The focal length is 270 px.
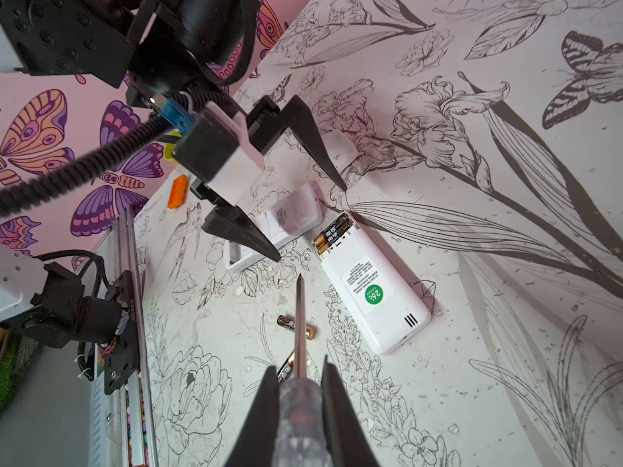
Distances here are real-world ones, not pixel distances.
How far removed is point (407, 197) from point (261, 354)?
21.5cm

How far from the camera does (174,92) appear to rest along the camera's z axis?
0.22m

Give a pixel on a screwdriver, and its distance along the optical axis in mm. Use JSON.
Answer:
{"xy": [297, 404], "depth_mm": 75}

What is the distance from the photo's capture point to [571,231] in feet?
0.65

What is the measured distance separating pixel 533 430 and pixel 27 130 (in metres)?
0.80

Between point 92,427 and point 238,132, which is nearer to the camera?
point 238,132

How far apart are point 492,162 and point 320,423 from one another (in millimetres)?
254

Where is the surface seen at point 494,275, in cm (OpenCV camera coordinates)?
(13.6, 2.9, 21.0)

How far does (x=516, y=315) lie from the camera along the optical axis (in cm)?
19.5

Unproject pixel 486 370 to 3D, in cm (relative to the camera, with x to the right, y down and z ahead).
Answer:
(11.8, 8.7, 19.2)

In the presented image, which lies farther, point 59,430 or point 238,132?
point 59,430

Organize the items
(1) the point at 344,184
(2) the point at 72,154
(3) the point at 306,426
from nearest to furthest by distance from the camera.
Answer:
(3) the point at 306,426 → (1) the point at 344,184 → (2) the point at 72,154

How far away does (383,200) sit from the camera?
28.4 centimetres

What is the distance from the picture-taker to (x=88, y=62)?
0.614ft

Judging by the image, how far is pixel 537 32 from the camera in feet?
0.87

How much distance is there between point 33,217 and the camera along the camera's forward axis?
564 mm

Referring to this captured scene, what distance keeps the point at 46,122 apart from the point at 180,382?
1.741ft

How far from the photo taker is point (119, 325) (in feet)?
1.39
